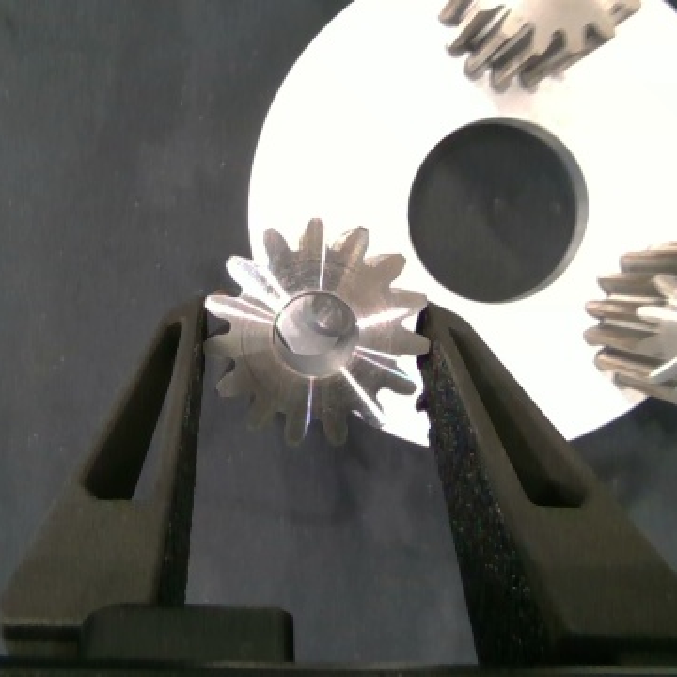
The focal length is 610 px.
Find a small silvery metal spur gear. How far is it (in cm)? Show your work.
Position in the image: (316, 341)
Edge pixels: (311, 222), (319, 420)
Size in pixels = sqrt((319 - 311)^2 + (420 - 222)^2) = 198 px
Actual size: about 3.7 cm
Distance from the camera = focal length * actual size / size in pixels = 610 * 3.7 / 198 = 11.4 cm
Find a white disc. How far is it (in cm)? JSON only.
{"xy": [638, 119], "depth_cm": 16.4}
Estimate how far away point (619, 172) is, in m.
0.166
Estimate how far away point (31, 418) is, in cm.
18.5
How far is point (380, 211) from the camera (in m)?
0.167
